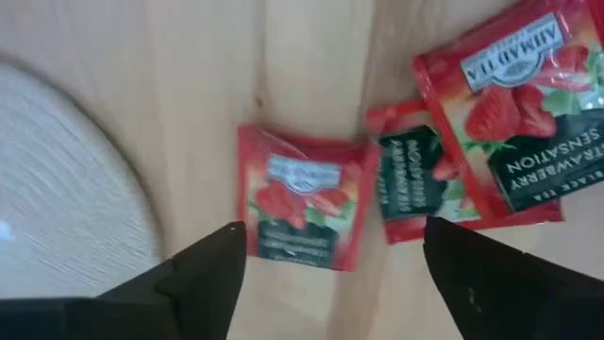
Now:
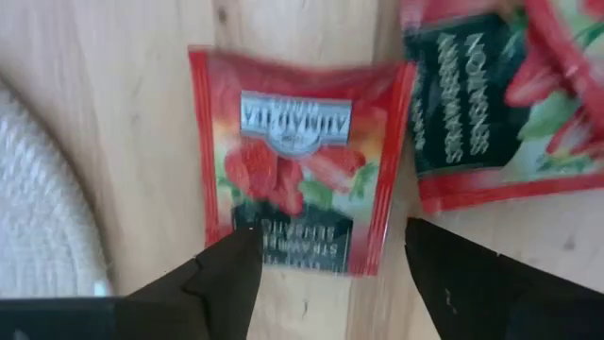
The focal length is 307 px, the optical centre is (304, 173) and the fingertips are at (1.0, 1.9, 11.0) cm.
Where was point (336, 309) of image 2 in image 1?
[325, 292]
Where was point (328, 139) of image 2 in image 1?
[325, 184]
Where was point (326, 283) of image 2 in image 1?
[318, 275]
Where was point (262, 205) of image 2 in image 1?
[278, 221]
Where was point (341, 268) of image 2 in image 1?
[328, 264]
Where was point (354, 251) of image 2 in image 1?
[337, 253]
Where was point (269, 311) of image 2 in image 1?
[277, 291]
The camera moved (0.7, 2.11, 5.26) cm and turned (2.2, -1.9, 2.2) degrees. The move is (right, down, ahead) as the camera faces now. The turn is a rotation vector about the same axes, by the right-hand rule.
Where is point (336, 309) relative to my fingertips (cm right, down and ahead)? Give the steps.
In image 1: (325, 292)
Lens distortion: small
With the camera's turn undone = (325, 292) rotated by (-2.2, 1.9, -2.2) degrees = (341, 305)
Parallax in x = 341 - 336 = 5 px, too small to triangulate
Depth: about 11.3 cm
Right of the camera = (x - centre x) * depth / focal length = (336 - 304) * 11.3 / 307 = 1.2 cm
Down from the camera = (y - centre y) * depth / focal length = (309 - 173) * 11.3 / 307 = 5.0 cm
From the fingertips = (right, down, depth) - fingertips = (1.2, 5.0, 11.3) - (1.0, 1.9, 11.0) = (0.2, 3.1, 0.3) cm
Is that point where the fingertips would close? no
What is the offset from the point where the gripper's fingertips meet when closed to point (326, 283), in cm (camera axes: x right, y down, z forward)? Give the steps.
In image 1: (318, 275)
Lens distortion: small
With the camera's turn undone = (318, 275) rotated by (-2.2, 1.9, -2.2) degrees = (333, 288)
Parallax in x = 333 - 326 = 7 px, too small to triangulate
Depth: about 11.0 cm
Right of the camera = (x - centre x) * depth / focal length = (326 - 304) * 11.0 / 307 = 0.8 cm
Down from the camera = (y - centre y) * depth / focal length = (283 - 173) * 11.0 / 307 = 3.9 cm
From the fingertips = (right, down, depth) - fingertips = (0.8, 3.9, 11.0) - (1.0, 1.9, 11.0) = (-0.2, 2.0, 0.0) cm
Is that point where the fingertips would close? no
